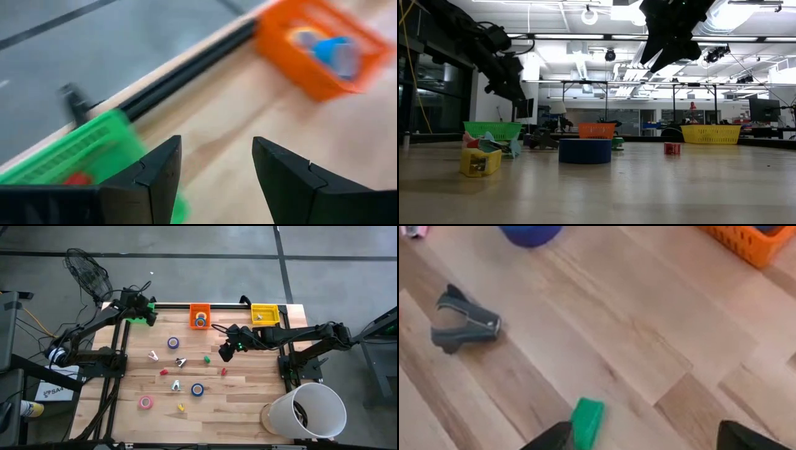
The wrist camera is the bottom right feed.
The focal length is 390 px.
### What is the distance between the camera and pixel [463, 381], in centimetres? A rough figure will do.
33

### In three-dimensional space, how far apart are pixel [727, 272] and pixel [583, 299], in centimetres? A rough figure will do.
12

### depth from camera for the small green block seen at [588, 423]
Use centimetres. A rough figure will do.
27

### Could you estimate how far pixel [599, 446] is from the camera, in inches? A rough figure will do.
11

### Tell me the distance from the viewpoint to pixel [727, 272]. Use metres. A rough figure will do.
0.31

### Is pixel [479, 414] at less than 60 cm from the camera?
yes

